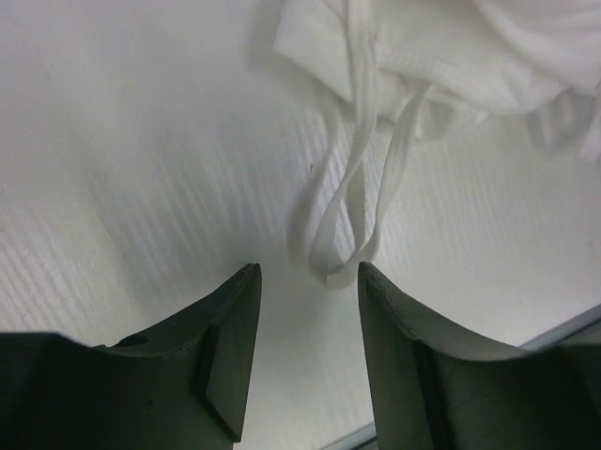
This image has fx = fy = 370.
> From the camera, how far is the surface at (x=247, y=74)?
A) 67 mm
B) 139 mm
B) 139 mm
> From the camera, how far is the surface at (x=566, y=75)?
A) 151 mm
B) 104 mm
C) 219 mm
D) 318 mm
A) 151 mm
> From the camera, how far is the surface at (x=300, y=173)?
A) 75 mm
B) 105 mm
C) 148 mm
C) 148 mm
> From the camera, how far is the surface at (x=231, y=310)?
A) 96 mm
B) 65 mm
A) 96 mm
> From the camera, how far is the surface at (x=208, y=91)?
A) 259 mm
B) 72 mm
C) 490 mm
D) 137 mm
D) 137 mm
> From the camera, how far is the surface at (x=404, y=66)?
A) 136 mm
B) 94 mm
C) 65 mm
D) 45 mm
A) 136 mm
> What is the distance between the camera and the surface at (x=551, y=307)?
A) 109 mm
B) 33 mm
C) 198 mm
D) 60 mm
C) 198 mm
> What distance is there between the surface at (x=404, y=66) and the surface at (x=551, y=307)?
A) 156 mm
B) 98 mm
A) 156 mm
